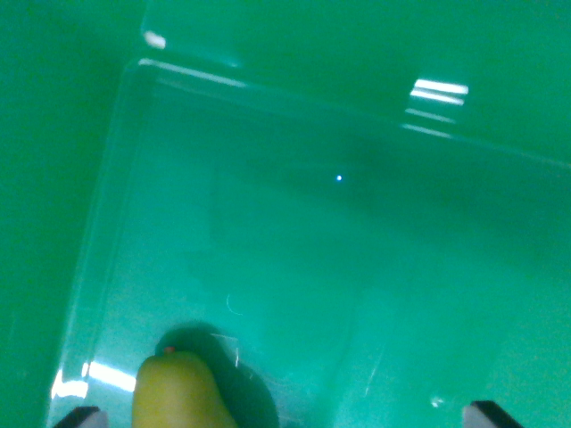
real distance the point at (533, 200) to the point at (221, 373): 15.8 centimeters
real distance the point at (245, 245) to the point at (77, 236): 7.2 centimeters
real distance the point at (2, 50) to the point at (319, 376): 17.7 centimeters
depth of the point at (245, 245): 24.2 centimeters
estimated depth of the point at (77, 236): 23.5 centimeters
